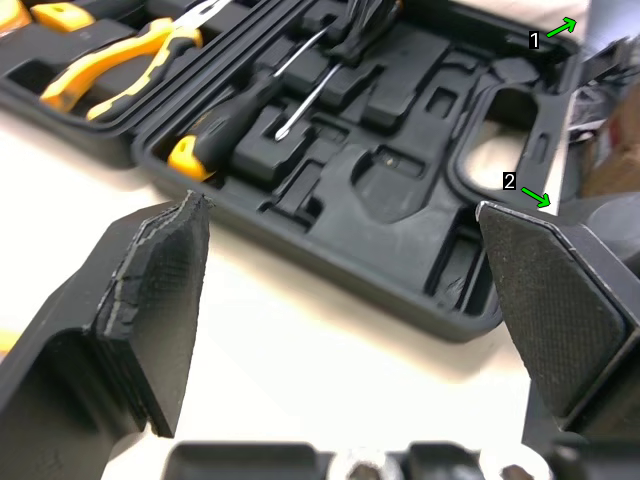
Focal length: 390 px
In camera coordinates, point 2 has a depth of 22 cm.
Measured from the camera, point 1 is 34 cm away.
